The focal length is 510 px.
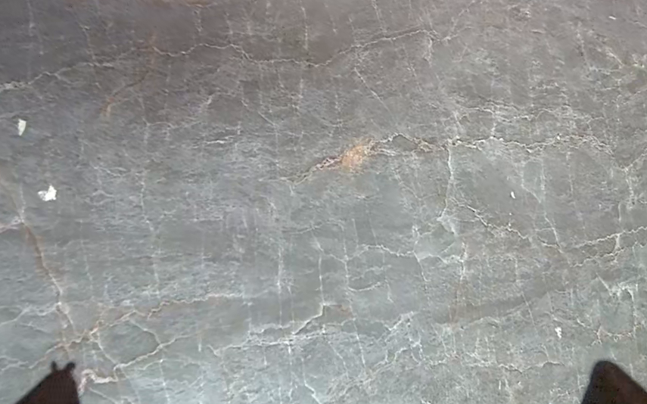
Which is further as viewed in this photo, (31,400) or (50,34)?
(50,34)

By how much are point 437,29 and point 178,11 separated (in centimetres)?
15.2

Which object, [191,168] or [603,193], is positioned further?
[603,193]

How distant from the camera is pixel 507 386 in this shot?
1.009ft

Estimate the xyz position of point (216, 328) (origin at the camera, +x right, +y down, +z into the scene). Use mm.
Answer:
(-48, 51, 248)

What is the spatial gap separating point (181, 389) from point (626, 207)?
298 millimetres

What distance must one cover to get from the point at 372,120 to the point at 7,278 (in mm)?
181

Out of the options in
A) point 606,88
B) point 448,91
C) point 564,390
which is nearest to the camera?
point 448,91

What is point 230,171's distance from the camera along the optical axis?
251 millimetres

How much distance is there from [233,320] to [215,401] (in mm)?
32

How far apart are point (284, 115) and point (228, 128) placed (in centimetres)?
3.0

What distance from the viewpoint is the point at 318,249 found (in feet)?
0.876

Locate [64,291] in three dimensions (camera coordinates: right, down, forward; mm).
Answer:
(-108, 33, 225)

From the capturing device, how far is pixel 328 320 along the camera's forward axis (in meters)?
0.268

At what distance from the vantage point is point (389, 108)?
0.285 metres

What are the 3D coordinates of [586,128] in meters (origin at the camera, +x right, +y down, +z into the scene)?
(0.178, -0.048, 0.340)

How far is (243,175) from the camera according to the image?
253 millimetres

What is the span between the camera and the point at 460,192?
0.300 metres

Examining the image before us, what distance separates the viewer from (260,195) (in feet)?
0.842

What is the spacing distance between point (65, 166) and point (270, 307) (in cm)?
11.1

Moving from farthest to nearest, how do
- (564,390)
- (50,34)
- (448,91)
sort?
(564,390), (448,91), (50,34)

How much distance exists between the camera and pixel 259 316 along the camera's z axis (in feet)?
0.838

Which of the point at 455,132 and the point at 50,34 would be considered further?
the point at 455,132
